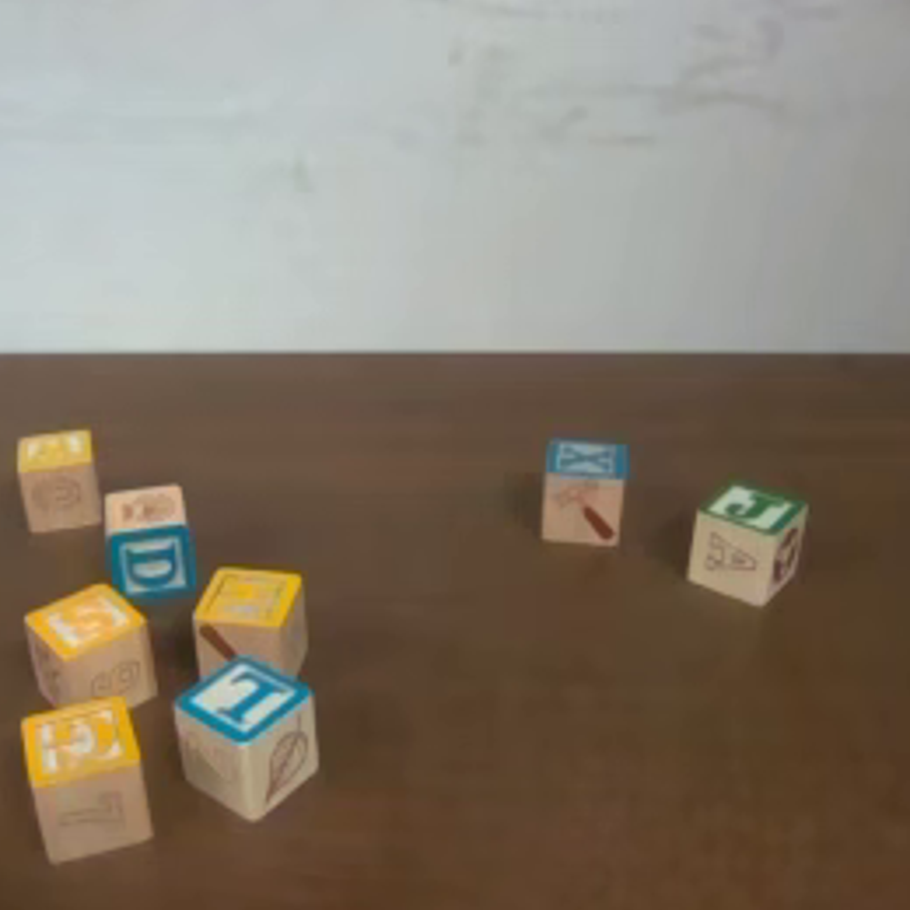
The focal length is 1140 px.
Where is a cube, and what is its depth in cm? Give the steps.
Pixel: (246, 712)
Edges: (190, 782), (306, 686)
Apparent size = √((306 - 190)² + (782 - 686)²) = 151 px
True size ≈ 4.6 cm
Distance from the camera = focal length · true size / apparent size = 1140 · 4.6 / 151 = 34.7 cm
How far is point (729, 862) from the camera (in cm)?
31.1
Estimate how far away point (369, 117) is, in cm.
57.0
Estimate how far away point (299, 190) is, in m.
0.592
